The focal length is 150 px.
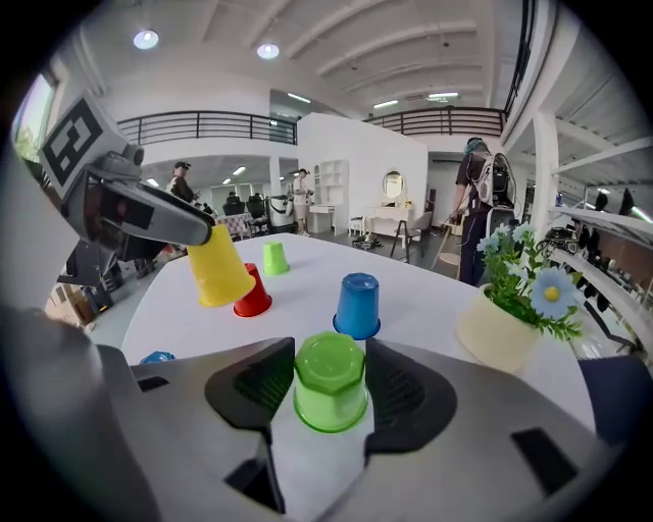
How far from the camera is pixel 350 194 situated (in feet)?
13.191

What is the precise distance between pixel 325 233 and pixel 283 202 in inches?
61.56

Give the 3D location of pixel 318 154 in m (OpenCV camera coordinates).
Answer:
(-0.363, -3.315, 4.160)

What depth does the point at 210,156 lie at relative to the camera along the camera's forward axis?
3.097m

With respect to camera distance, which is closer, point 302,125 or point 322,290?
point 322,290

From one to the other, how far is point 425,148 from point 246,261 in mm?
3952

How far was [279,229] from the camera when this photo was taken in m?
4.438

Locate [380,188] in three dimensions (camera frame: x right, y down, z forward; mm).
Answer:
(1212, -1830, 3485)

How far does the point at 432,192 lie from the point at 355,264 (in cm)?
543.2

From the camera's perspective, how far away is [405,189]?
10.106 feet

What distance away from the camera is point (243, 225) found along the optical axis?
9.059ft

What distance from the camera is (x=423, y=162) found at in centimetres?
267.9

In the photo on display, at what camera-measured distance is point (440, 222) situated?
4.686 metres

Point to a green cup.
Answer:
(332, 382)

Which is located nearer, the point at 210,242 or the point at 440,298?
the point at 210,242

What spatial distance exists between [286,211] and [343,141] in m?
2.575

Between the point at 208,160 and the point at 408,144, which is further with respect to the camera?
the point at 208,160

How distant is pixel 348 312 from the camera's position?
0.657ft
